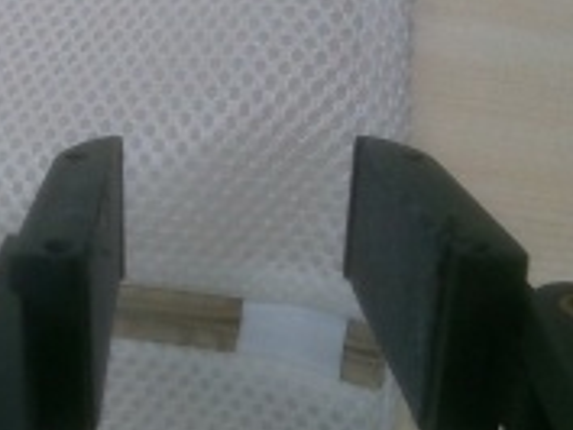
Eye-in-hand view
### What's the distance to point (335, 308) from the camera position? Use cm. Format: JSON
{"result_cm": 16.2}

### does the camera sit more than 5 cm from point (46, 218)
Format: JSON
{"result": true}

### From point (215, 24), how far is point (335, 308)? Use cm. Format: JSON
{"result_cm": 7.0}

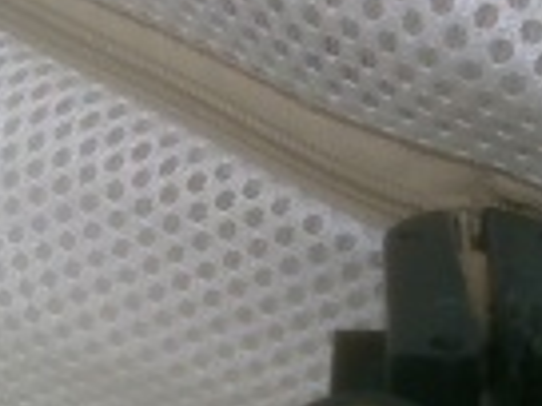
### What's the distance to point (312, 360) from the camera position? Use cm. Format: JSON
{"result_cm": 11.0}

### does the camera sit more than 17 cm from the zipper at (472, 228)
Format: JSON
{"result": false}

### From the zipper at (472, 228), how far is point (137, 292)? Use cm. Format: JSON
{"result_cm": 4.7}

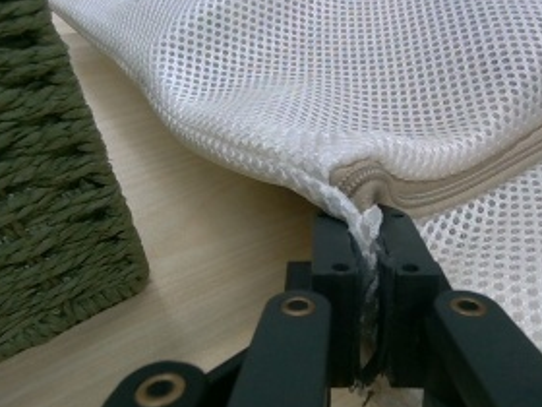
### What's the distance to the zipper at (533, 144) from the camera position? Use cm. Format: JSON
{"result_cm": 15.5}

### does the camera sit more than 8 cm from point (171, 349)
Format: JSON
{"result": true}

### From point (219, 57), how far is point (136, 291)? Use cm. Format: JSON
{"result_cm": 10.5}

